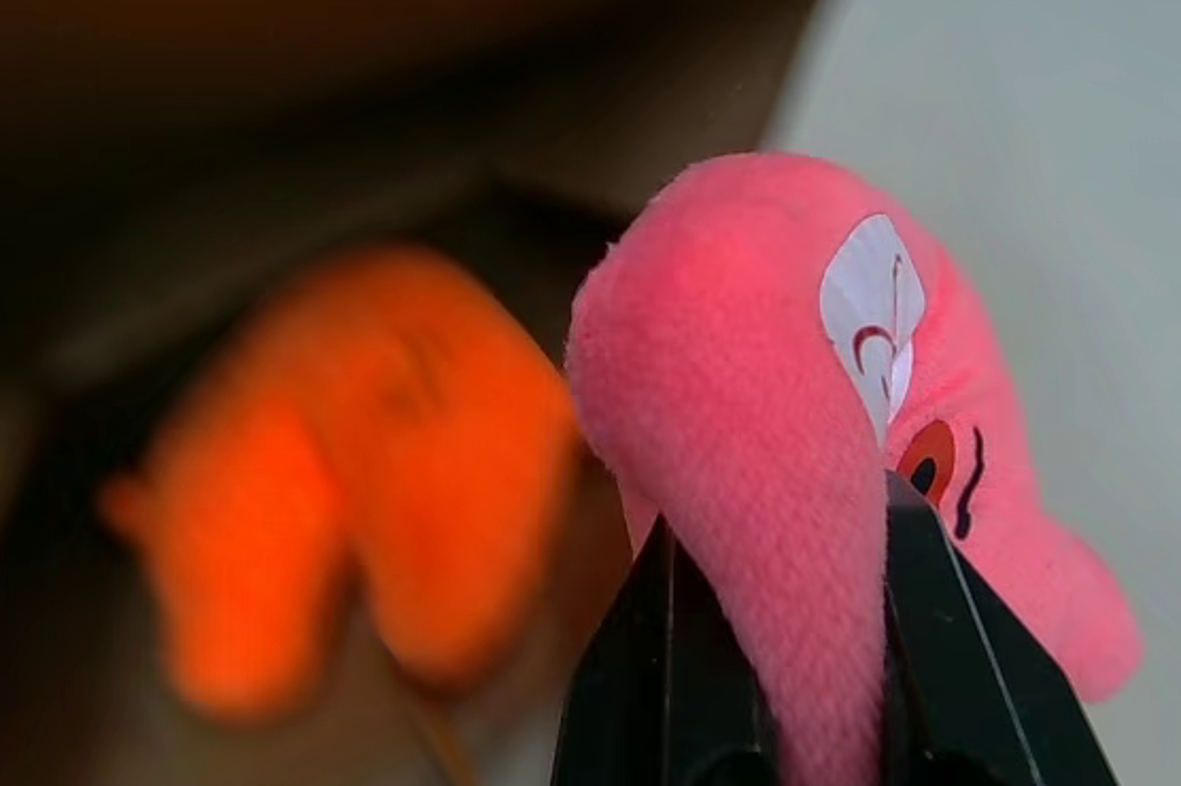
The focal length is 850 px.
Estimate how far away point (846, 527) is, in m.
0.062
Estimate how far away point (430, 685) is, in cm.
16.1
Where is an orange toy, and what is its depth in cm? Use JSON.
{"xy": [379, 428], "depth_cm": 15.9}
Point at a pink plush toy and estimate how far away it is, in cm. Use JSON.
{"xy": [780, 343], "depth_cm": 6.7}
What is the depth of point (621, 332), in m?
0.069
